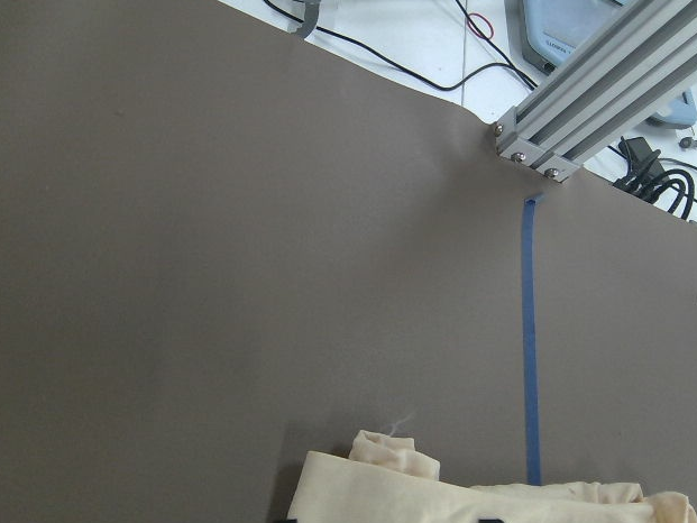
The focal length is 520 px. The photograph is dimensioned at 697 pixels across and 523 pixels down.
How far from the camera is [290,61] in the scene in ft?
1.162

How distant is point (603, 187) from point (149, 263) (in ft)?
1.214

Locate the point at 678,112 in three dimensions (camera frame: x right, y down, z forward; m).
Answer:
(0.460, -0.207, 0.722)

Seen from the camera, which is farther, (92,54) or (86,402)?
(92,54)

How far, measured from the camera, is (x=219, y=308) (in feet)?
0.869

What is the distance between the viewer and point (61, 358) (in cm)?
22.6

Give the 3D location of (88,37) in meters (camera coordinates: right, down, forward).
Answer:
(-0.148, -0.127, 0.297)

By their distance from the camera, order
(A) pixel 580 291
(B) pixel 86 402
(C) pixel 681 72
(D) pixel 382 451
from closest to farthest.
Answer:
(B) pixel 86 402
(D) pixel 382 451
(C) pixel 681 72
(A) pixel 580 291

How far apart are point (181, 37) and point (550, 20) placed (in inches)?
22.02

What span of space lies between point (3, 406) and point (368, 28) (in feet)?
1.652

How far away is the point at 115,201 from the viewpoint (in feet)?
0.870

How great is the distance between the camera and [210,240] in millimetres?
278

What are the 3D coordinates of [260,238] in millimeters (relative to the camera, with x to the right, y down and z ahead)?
(-49, -13, 291)

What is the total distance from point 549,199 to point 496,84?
0.275 metres

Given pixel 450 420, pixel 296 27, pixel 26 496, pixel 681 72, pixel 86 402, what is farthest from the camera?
pixel 296 27

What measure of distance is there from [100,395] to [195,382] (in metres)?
0.041

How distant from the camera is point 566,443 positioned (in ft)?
1.048

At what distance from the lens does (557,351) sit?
348 millimetres

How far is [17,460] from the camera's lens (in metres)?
0.206

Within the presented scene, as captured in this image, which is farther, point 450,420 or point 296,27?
point 296,27

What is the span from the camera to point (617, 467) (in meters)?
0.329

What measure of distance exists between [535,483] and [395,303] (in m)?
0.131
